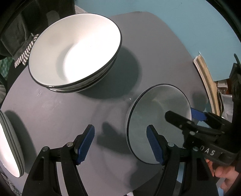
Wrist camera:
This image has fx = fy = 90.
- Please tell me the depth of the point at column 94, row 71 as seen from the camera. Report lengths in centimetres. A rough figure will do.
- 7 centimetres
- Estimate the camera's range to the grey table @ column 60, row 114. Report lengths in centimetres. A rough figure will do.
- 13 centimetres
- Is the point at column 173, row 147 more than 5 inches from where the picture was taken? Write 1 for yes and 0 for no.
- 0
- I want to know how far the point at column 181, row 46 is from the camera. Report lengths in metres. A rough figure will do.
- 0.20 metres
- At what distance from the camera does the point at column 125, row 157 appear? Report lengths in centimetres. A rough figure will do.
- 15 centimetres
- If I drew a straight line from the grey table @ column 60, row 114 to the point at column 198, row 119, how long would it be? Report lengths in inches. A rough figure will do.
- 10 inches
